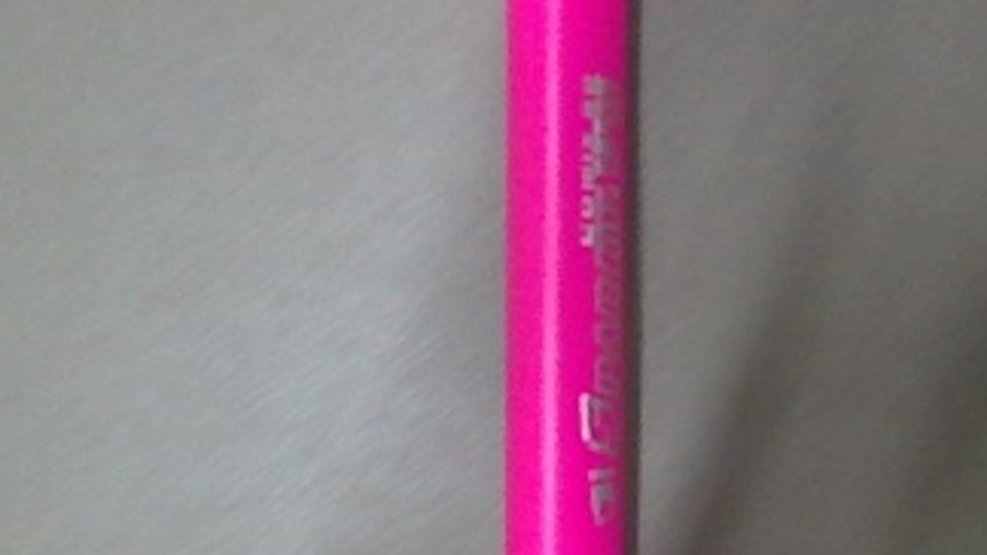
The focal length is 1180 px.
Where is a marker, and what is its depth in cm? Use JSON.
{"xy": [568, 272], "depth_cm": 14.4}
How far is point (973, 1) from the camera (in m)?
0.149
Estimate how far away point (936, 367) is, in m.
0.150
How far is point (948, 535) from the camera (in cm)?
15.0
